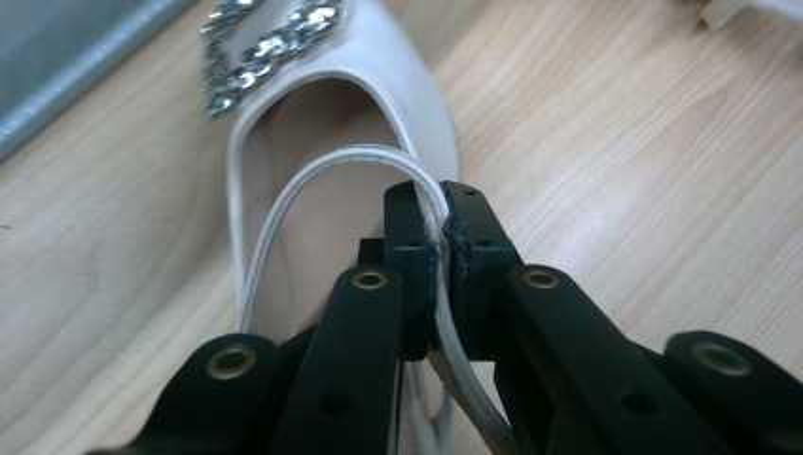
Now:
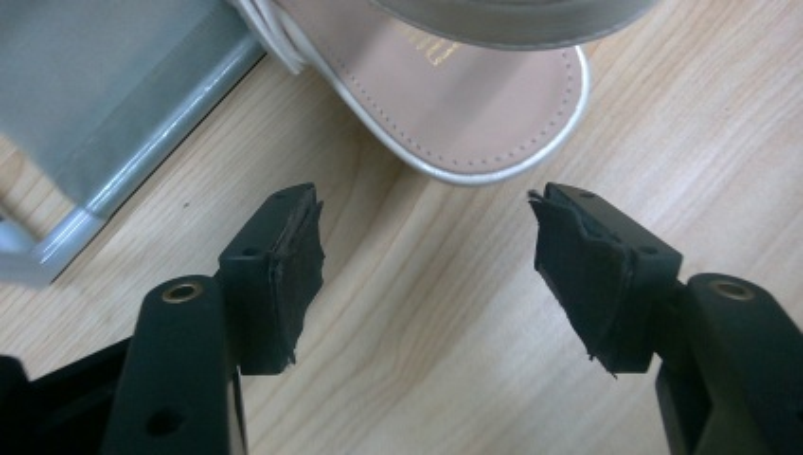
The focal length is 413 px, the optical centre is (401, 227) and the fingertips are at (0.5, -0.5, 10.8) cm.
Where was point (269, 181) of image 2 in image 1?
[102, 208]
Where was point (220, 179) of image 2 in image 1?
[47, 203]
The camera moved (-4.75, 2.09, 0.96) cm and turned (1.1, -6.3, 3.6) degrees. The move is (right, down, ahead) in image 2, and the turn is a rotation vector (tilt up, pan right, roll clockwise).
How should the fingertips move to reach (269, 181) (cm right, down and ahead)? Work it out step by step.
In image 1: (102, 208)
Lens distortion: small
Corrected for the turn = (102, 208) rotated by (-1.1, 6.3, -3.6) degrees = (166, 233)
Parallax in x = 166 − 269 = -103 px
Pixels from centre = 166 − 401 = -235 px
Depth = (focal length × move right − pixels from centre × move ahead) ÷ parallax = (413 × (-4.75) − (-235) × 0.96) ÷ (-103) = (-1961.75 − (-225.6)) ÷ (-103) = -1736.15 ÷ (-103) = 16.9 cm
Right of the camera = (x − centre x) × depth ÷ focal length = (269 − 401) × 16.9 ÷ 413 = -5.4 cm
Down from the camera = (y − centre y) × depth ÷ focal length = (181 − 227) × 16.9 ÷ 413 = -1.9 cm
Offset = (right, down, depth) − fingertips = (-5.4, -1.9, 16.9) − (0.5, -0.5, 10.8) = (-5.9, -1.4, 6.1) cm
Between the fingers? no
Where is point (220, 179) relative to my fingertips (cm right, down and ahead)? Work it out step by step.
In image 1: (47, 203)
Lens distortion: small
Corrected for the turn = (47, 203) rotated by (-1.1, 6.3, -3.6) degrees = (119, 232)
Parallax in x = 119 − 220 = -101 px
Pixels from centre = 119 − 401 = -282 px
Depth = (focal length × move right − pixels from centre × move ahead) ÷ parallax = (413 × (-4.75) − (-282) × 0.96) ÷ (-101) = (-1961.75 − (-270.72)) ÷ (-101) = -1691.03 ÷ (-101) = 16.7 cm
Right of the camera = (x − centre x) × depth ÷ focal length = (220 − 401) × 16.7 ÷ 413 = -7.3 cm
Down from the camera = (y − centre y) × depth ÷ focal length = (179 − 227) × 16.7 ÷ 413 = -1.9 cm
Offset = (right, down, depth) − fingertips = (-7.3, -1.9, 16.7) − (0.5, -0.5, 10.8) = (-7.8, -1.4, 5.9) cm
Between the fingers? no
